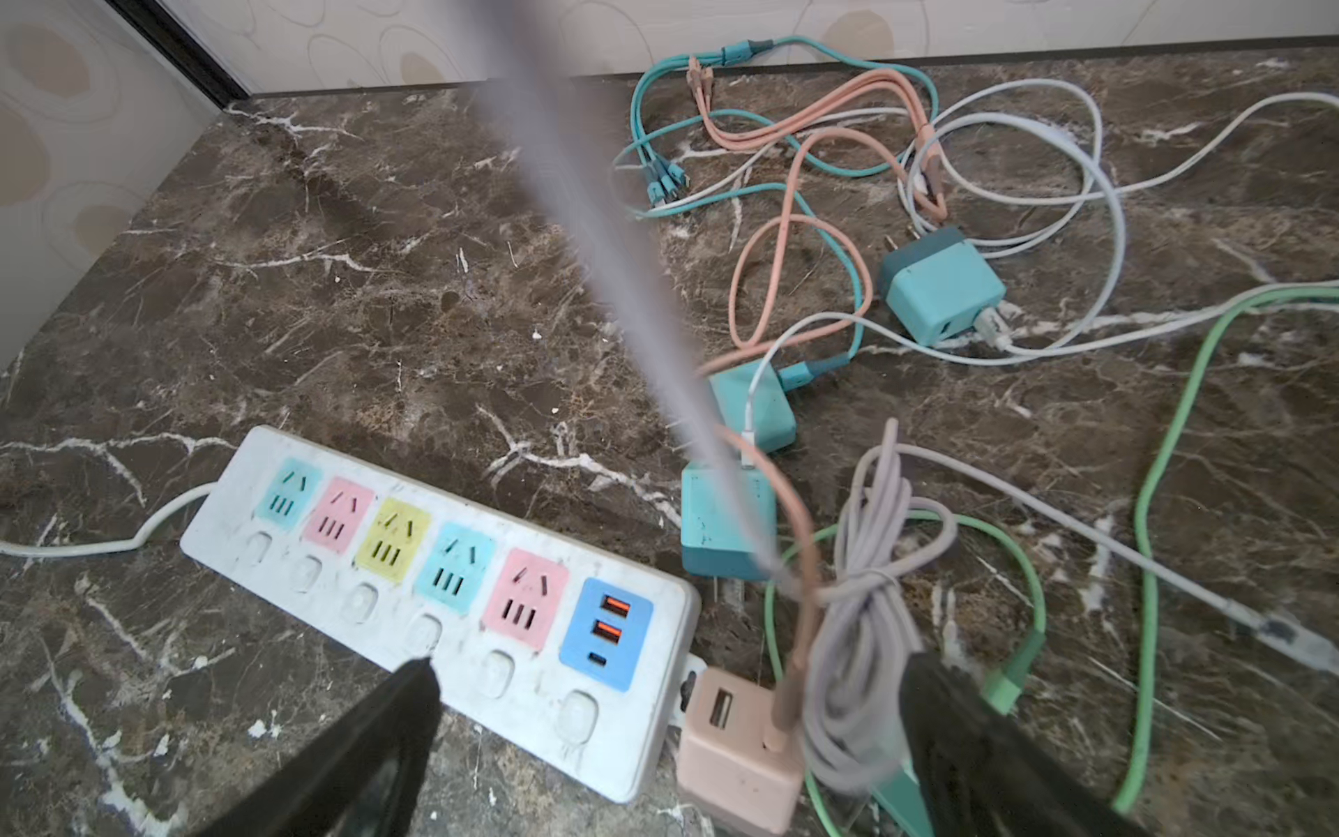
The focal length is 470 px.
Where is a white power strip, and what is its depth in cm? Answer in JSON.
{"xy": [551, 629], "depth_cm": 20.4}
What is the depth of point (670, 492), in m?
0.25
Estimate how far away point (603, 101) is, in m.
0.40
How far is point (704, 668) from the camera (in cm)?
20.5
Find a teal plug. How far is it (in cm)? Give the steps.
Location: (936, 280)
Edge pixels: (908, 245), (970, 327)
Size in the image = √((970 - 908)² + (327 - 245)²) = 103 px
Physical size ≈ 4.9 cm
Distance from the camera = focal length × physical size / size in the image = 470 × 4.9 / 103 = 22.4 cm
